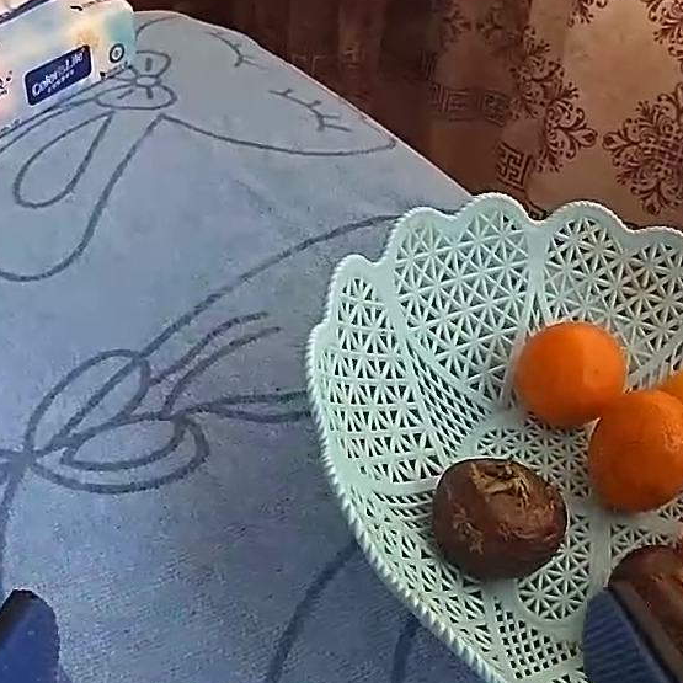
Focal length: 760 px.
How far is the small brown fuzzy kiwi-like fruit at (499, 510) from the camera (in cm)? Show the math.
Actual size ≈ 3.6 cm
Opposite edges: (499, 458), (499, 579)
Size in pixels = 579 - 458 = 121 px
Depth = focal length · actual size / size in pixels = 760 · 3.6 / 121 = 22.6 cm
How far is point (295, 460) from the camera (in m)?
0.252
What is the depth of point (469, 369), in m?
0.275
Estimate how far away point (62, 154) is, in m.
0.363
